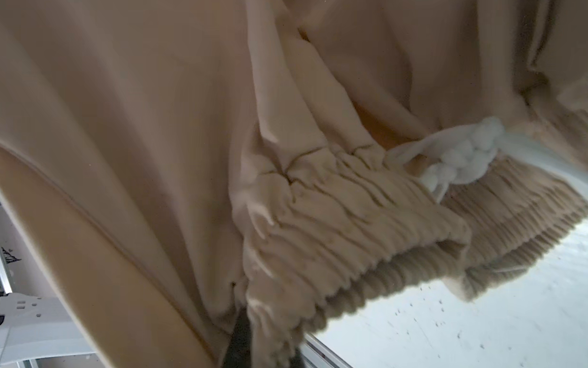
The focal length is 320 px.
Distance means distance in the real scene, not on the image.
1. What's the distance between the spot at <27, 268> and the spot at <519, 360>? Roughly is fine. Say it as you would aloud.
Eighty-two centimetres
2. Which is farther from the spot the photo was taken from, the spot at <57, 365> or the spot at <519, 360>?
The spot at <57, 365>
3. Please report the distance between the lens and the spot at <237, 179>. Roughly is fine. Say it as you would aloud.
Eleven centimetres
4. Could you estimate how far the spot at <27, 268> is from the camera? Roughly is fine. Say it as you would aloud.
Sixty-five centimetres
